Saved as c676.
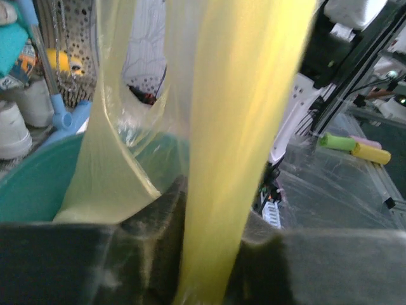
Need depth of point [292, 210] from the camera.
64.6 cm.
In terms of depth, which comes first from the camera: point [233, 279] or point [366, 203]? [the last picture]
Point [233, 279].
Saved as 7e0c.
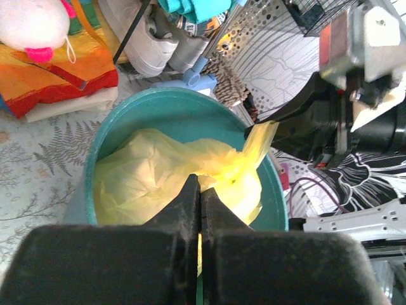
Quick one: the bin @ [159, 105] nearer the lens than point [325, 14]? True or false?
True.
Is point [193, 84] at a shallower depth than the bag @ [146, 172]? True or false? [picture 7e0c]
False.
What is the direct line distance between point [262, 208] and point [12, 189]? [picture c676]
52.7 cm.
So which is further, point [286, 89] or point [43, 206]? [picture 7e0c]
Point [286, 89].
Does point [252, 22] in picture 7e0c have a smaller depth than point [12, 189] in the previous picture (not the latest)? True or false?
False.
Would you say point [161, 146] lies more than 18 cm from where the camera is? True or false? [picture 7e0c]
True.
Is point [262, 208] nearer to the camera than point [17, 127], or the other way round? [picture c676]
Point [17, 127].
